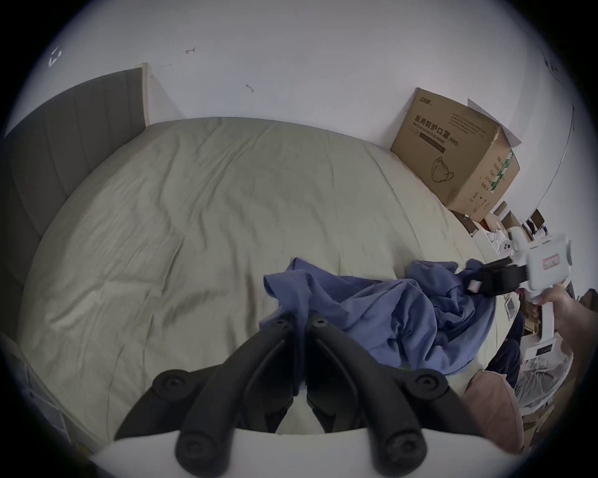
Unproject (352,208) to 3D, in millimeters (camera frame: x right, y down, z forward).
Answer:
(120, -70, 387)

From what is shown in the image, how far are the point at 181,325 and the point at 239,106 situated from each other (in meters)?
0.97

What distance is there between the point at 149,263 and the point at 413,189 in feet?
2.74

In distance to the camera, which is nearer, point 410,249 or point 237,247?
point 237,247

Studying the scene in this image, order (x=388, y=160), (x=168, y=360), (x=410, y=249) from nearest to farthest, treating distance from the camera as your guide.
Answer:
1. (x=168, y=360)
2. (x=410, y=249)
3. (x=388, y=160)

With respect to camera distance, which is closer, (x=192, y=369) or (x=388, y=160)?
(x=192, y=369)

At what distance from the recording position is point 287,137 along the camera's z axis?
61.7cm

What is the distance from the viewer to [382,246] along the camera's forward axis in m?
0.33

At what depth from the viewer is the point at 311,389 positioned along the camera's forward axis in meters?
0.08

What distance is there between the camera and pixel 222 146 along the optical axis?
0.47 m

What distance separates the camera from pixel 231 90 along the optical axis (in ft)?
2.06

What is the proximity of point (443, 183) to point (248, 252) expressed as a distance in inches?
35.76

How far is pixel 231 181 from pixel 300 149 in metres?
0.31

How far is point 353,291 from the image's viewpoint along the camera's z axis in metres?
0.24

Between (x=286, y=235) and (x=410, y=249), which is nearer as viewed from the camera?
(x=286, y=235)

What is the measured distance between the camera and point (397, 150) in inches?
36.98

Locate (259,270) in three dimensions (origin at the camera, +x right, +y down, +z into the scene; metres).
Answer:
(-0.055, 0.043, 0.239)

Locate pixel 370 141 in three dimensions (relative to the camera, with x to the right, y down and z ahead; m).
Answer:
(0.452, -0.626, 0.957)

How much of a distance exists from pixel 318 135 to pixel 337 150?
0.539ft

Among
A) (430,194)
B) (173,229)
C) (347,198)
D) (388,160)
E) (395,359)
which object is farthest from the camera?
(388,160)

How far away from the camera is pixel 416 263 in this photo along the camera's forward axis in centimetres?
28.2

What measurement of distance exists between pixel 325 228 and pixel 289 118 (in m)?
0.80

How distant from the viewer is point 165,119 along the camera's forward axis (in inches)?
24.96
